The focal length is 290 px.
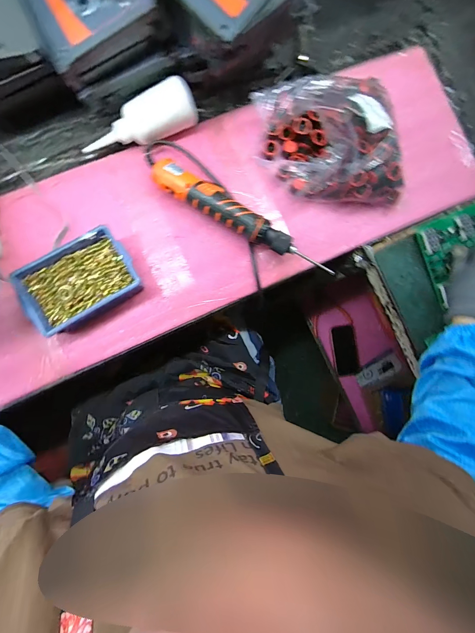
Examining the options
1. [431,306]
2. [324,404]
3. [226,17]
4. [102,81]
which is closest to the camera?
[226,17]

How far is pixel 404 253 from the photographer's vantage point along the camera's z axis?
48.5 centimetres

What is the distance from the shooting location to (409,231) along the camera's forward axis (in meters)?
0.47

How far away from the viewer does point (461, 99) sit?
510 mm

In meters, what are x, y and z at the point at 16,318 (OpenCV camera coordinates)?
(-0.325, 0.002, 0.422)

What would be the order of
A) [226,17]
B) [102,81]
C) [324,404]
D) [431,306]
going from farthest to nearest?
[324,404] → [431,306] → [102,81] → [226,17]

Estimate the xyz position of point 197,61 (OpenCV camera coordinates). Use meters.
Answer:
(-0.056, -0.357, 0.402)

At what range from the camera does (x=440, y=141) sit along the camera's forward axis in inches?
19.27

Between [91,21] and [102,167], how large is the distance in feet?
0.53

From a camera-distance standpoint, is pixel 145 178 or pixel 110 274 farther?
pixel 145 178

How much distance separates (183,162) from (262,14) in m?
0.19

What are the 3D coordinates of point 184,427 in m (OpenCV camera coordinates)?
(-0.058, 0.121, 0.313)

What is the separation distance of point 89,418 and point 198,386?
0.21 m

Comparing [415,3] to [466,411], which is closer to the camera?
[466,411]

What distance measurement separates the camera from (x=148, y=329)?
0.44 metres

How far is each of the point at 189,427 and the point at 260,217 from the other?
297 millimetres

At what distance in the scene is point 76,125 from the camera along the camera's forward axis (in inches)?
17.71

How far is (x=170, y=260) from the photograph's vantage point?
44.4cm

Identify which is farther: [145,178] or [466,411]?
[145,178]

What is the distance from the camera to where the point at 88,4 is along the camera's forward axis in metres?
0.33

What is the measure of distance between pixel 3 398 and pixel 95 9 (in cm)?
51.1

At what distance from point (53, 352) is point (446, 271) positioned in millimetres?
623

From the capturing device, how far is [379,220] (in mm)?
474
